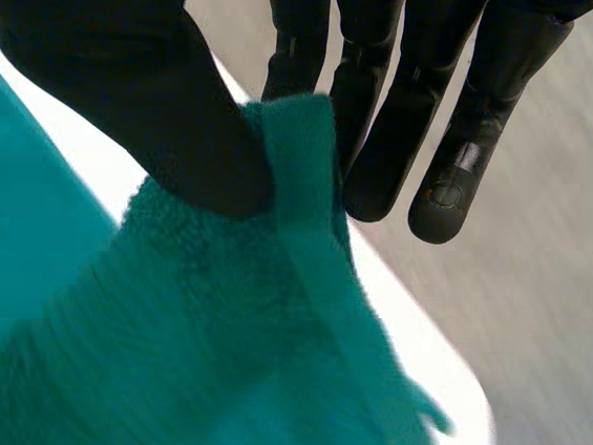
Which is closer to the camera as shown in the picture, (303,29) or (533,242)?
(303,29)

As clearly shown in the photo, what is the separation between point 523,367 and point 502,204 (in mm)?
230

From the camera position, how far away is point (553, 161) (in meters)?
0.493

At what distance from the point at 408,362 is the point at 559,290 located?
9.05 inches

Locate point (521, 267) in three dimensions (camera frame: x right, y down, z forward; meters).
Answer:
(0.294, 0.058, 0.529)

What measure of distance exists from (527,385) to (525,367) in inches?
1.07

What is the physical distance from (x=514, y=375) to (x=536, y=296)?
120 millimetres

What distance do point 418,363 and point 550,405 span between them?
0.233m

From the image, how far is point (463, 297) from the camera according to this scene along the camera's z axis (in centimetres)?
56.6

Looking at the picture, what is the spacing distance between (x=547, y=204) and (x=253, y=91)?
44.1 centimetres

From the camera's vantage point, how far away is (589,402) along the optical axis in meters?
0.526

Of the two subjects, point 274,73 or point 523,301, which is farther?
point 523,301

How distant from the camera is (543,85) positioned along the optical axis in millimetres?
485

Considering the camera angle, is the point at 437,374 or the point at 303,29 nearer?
the point at 303,29

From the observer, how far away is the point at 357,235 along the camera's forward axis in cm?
59.9

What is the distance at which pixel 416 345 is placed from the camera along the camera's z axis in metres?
0.504

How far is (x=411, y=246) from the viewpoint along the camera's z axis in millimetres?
583

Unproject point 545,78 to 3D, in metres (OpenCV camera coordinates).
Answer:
(0.296, -0.172, 0.483)

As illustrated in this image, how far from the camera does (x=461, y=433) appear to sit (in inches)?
17.41

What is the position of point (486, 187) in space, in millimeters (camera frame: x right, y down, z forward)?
(247, -46, 530)

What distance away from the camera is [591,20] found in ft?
1.493
